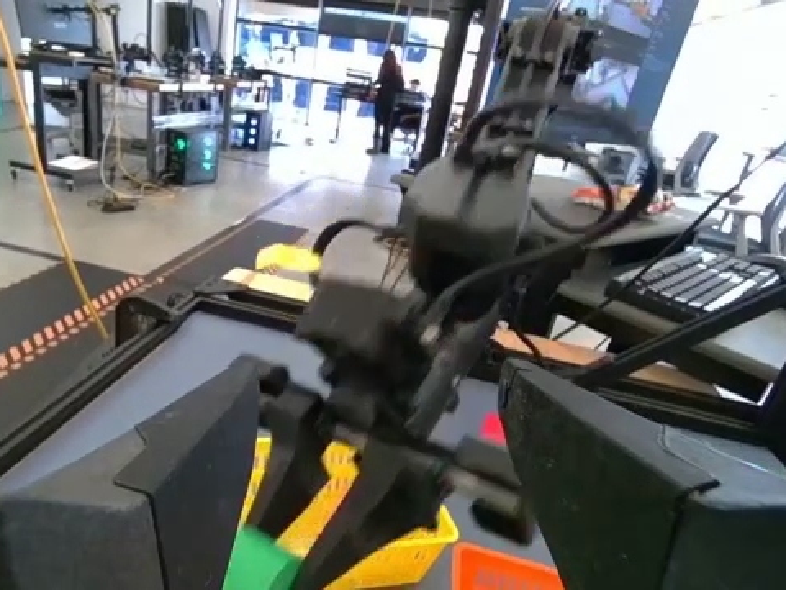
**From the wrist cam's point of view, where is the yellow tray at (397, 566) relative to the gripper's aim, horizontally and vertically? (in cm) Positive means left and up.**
[-3.8, -24.1]

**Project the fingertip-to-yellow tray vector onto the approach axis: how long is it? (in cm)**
18.3

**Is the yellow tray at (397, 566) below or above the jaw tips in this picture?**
below

